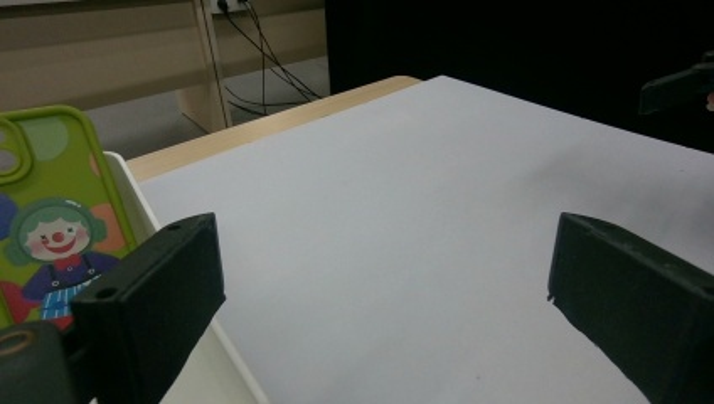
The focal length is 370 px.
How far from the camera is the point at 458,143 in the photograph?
0.47m

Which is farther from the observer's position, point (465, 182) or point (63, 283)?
point (465, 182)

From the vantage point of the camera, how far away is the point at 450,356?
0.771ft

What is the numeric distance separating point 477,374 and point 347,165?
26.0 centimetres

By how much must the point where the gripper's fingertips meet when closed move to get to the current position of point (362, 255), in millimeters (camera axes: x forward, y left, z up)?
(194, 4, -37)

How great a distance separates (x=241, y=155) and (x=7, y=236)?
0.25m

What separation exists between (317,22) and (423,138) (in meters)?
1.53

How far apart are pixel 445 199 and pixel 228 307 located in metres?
0.23

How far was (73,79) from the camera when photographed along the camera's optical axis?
4.216ft

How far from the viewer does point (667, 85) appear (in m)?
0.28

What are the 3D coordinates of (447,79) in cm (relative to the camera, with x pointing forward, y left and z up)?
(65.6, -16.3, 22.1)

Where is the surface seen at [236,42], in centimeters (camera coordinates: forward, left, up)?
(156.4, 51.7, 68.7)

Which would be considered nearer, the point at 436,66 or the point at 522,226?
the point at 522,226

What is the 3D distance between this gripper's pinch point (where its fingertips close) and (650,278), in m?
0.07

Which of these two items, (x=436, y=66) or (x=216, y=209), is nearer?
(x=216, y=209)

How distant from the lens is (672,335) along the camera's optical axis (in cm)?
6.3

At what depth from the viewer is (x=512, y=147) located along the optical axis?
464mm

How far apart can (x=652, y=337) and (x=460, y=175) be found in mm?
351

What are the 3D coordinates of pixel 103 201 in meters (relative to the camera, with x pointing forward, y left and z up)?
(0.229, 0.160, 0.001)

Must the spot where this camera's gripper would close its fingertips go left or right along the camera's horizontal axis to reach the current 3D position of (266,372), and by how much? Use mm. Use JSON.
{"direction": "left", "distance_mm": 64}

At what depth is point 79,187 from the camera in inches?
8.83

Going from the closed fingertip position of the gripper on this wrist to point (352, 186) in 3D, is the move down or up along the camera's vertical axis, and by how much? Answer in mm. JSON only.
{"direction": "up", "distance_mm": 25}

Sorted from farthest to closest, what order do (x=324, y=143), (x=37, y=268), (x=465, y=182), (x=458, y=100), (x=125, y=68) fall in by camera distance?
(x=125, y=68)
(x=458, y=100)
(x=324, y=143)
(x=465, y=182)
(x=37, y=268)

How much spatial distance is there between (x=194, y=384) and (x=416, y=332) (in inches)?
5.60

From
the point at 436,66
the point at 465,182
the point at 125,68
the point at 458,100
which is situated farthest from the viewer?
the point at 125,68

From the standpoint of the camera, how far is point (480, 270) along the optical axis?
296 mm

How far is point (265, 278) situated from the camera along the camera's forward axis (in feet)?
0.93
